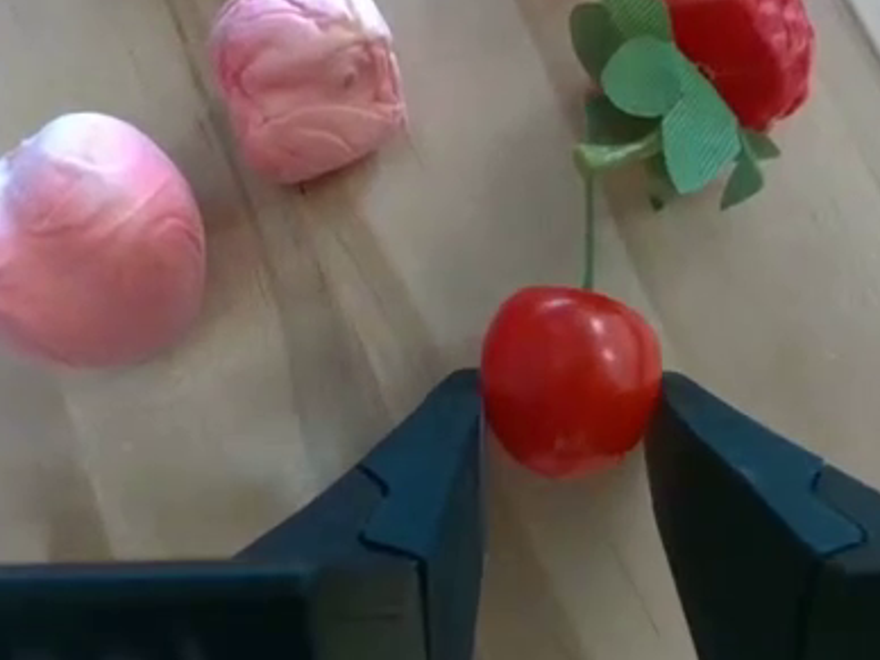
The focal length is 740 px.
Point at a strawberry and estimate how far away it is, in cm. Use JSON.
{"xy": [713, 26], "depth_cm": 9.7}
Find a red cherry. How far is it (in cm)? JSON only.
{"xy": [570, 375], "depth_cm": 9.5}
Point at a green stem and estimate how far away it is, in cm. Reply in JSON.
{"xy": [590, 232], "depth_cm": 11.8}
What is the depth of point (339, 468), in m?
0.109
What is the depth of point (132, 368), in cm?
11.1
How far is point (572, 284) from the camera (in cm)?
11.6
